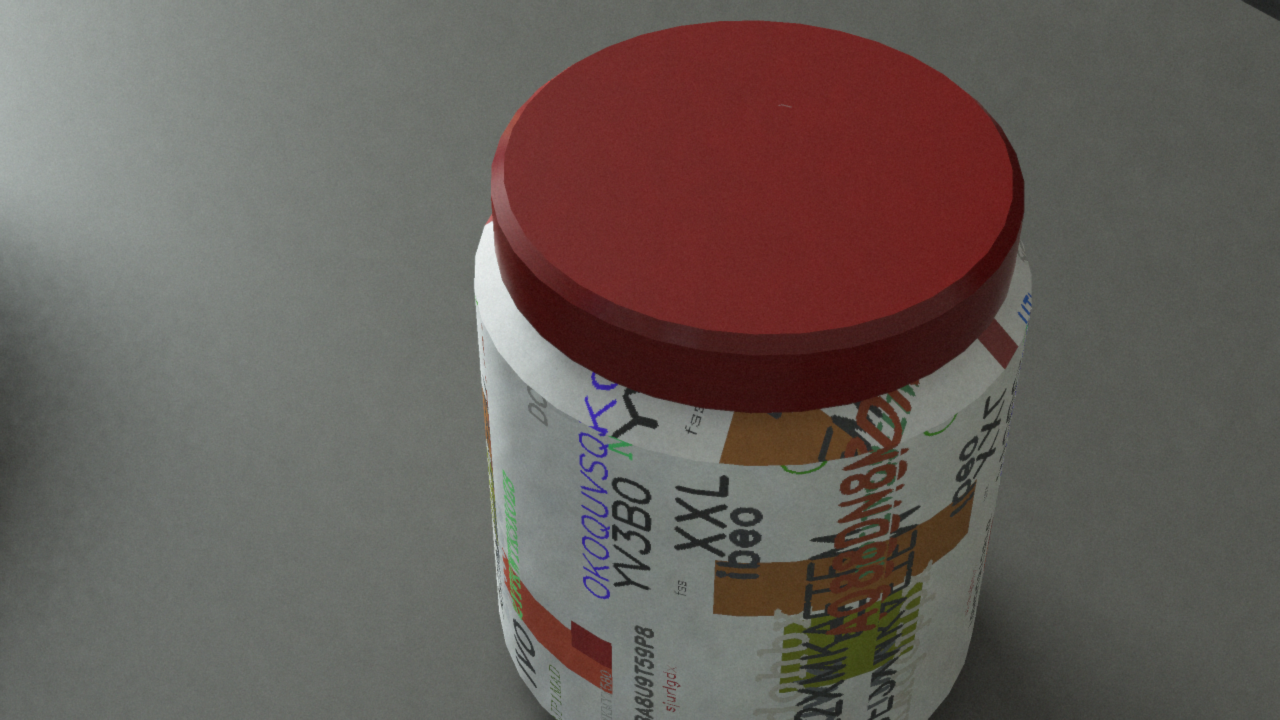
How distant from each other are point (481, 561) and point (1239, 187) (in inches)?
7.99

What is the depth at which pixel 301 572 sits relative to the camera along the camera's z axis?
372 mm

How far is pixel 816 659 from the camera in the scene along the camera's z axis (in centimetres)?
30.8

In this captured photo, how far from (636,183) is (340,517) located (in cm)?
12.2

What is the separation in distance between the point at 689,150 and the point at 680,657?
0.079 metres

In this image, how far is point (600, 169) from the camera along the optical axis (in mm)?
293

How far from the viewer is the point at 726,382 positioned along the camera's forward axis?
27.1 centimetres

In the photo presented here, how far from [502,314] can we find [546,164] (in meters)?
0.023

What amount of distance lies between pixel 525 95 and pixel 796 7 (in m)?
0.078

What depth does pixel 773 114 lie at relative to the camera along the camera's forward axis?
0.303m

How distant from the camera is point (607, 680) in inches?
12.60

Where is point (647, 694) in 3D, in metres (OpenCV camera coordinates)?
(0.001, 0.054, 0.317)

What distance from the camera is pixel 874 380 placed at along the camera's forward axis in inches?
10.78

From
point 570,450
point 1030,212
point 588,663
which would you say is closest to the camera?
point 570,450

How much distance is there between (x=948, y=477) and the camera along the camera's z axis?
0.963 feet

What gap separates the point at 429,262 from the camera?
437mm

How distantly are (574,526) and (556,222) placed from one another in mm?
48

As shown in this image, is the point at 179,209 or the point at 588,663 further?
the point at 179,209

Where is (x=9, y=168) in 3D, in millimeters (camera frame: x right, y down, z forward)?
(-147, -45, 462)

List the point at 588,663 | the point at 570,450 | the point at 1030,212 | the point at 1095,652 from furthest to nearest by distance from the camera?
the point at 1030,212 > the point at 1095,652 > the point at 588,663 > the point at 570,450

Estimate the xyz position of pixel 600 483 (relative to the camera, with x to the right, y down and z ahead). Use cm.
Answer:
(-0.6, 1.8, 28.9)

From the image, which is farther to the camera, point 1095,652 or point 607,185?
point 1095,652

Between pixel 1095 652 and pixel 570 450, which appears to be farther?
pixel 1095 652
